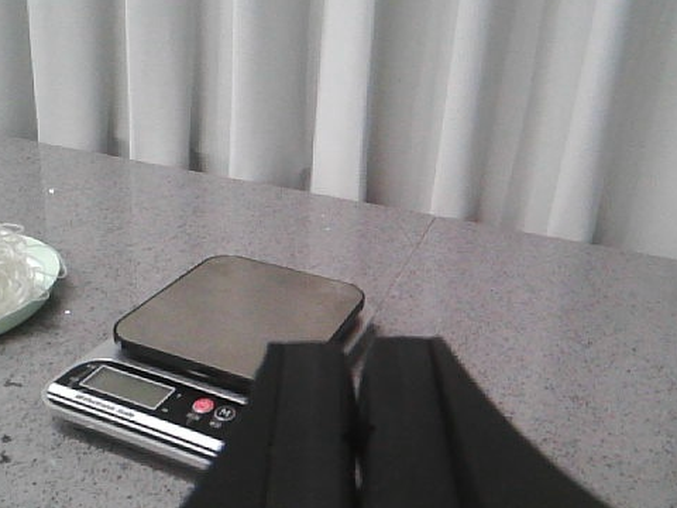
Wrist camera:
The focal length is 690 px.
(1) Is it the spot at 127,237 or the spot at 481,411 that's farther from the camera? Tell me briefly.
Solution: The spot at 127,237, I'd say.
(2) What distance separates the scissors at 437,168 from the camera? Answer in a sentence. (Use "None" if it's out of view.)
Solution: None
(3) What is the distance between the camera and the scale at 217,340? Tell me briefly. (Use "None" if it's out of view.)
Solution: Somewhere near 45.6 cm.
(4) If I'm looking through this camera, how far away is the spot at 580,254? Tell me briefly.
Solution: 71.6 cm.
